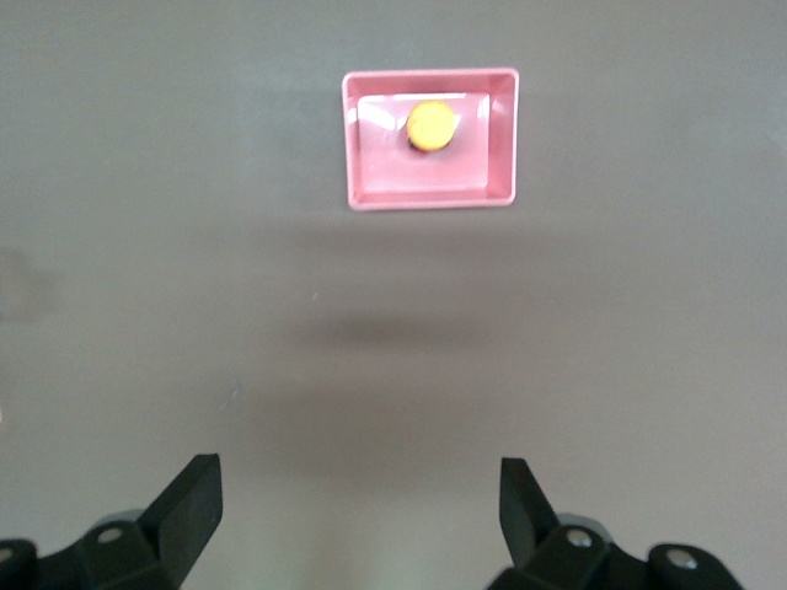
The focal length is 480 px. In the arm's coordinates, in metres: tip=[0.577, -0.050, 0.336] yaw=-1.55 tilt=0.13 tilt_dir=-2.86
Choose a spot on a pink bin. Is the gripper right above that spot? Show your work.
Pink bin: at (471, 172)
Where the gripper would land: (371, 275)
Error right in the picture ~ 0.101 m
Error up in the picture ~ 0.102 m
Picture right, in the arm's axes = (cos(yaw), sin(yaw)) = (cos(-1.55), sin(-1.55)) = (0.021, -1.000)
Picture up, in the arm's axes = (-sin(yaw), cos(yaw)) = (1.000, 0.021)
Move = error right * picture right + error up * picture up = 0.101 * (0.021, -1.000) + 0.102 * (1.000, 0.021) = (0.104, -0.099) m
Goal = tip + move = (0.577, -0.050) + (0.104, -0.099) = (0.681, -0.149) m
Distance to move = sqrt(0.104**2 + (-0.099)**2) = 0.144 m
Lined up (within 0.02 m)? 0.144 >= 0.02, so no
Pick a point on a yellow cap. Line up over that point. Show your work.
Yellow cap: at (431, 122)
Where the gripper would land: (371, 275)
Error right in the picture ~ 0.053 m
Error up in the picture ~ 0.143 m
Picture right, in the arm's axes = (cos(yaw), sin(yaw)) = (cos(-1.55), sin(-1.55)) = (0.021, -1.000)
Picture up, in the arm's axes = (-sin(yaw), cos(yaw)) = (1.000, 0.021)
Move = error right * picture right + error up * picture up = 0.053 * (0.021, -1.000) + 0.143 * (1.000, 0.021) = (0.144, -0.050) m
Goal = tip + move = (0.577, -0.050) + (0.144, -0.050) = (0.721, -0.100) m
Distance to move = sqrt(0.144**2 + (-0.050)**2) = 0.152 m
Lined up before moving (within 0.02 m)? 0.152 >= 0.02, so no
